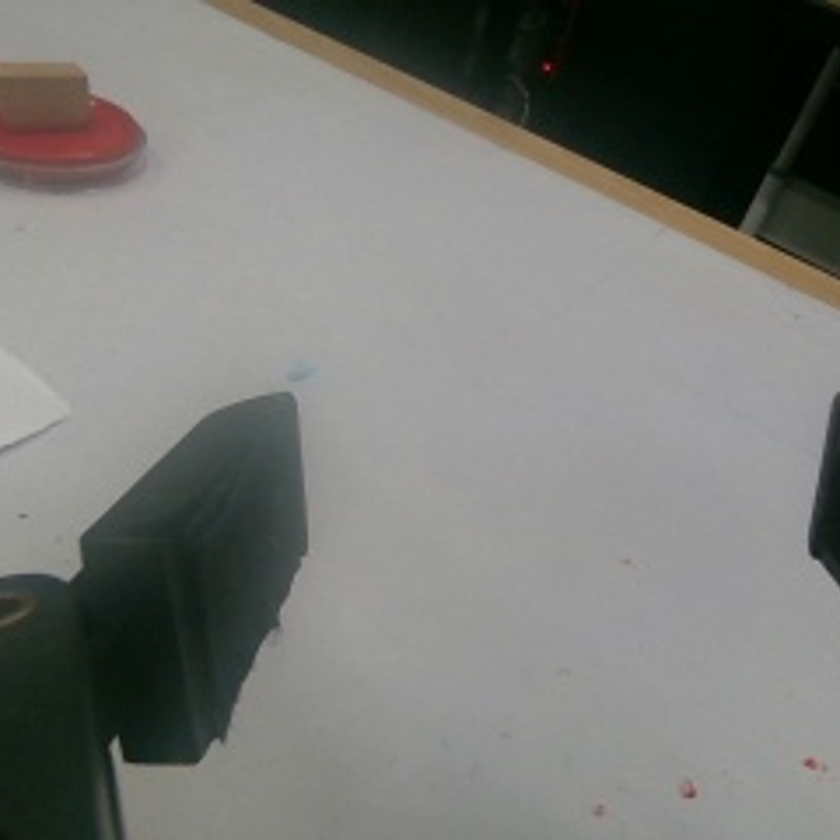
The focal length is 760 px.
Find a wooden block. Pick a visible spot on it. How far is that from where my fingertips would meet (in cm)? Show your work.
Where the fingertips would meet: at (559, 463), depth ≈ 11.2 cm
Wooden block: at (40, 89), depth ≈ 31.6 cm
Ahead = object depth - fingertip depth = 31.6 - 11.2 = 20.4 cm
Right of the fingertips ≈ -20.1 cm
Down from the fingertips ≈ -14.5 cm
Distance = sqrt(ahead^2 + right^2 + down^2) = sqrt(20.4^2 + (-20.1)^2 + (-14.5)^2) = 32.1 cm
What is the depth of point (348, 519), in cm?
22.7
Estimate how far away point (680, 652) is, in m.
0.221
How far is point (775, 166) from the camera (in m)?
1.622
